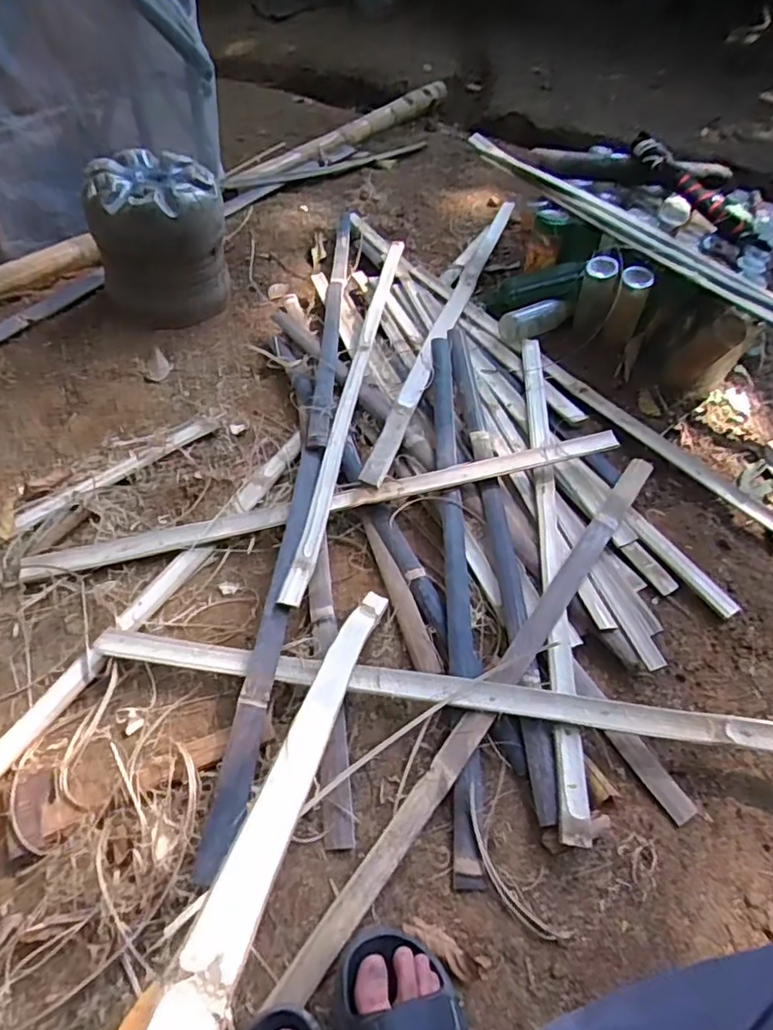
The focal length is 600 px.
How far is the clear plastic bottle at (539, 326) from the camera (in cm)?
122.8
